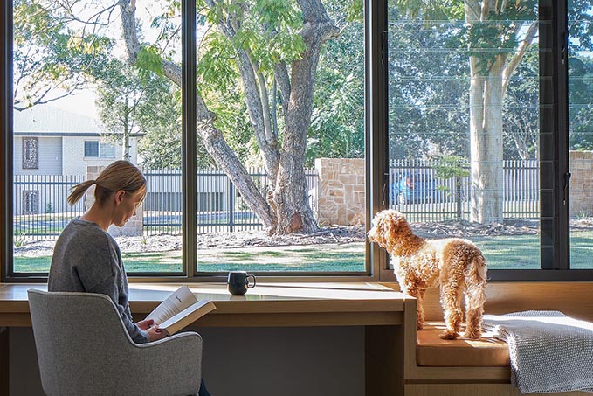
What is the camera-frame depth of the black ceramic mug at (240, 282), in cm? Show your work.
Opposite edges: (227, 282), (256, 282)
Physical span parallel to the image plane: about 12.2 cm
Apparent span = 256 - 227 = 29 px
Focal length: about 760 px
Depth = focal length * physical span / apparent span = 760 * 12.2 / 29 = 319.7 cm
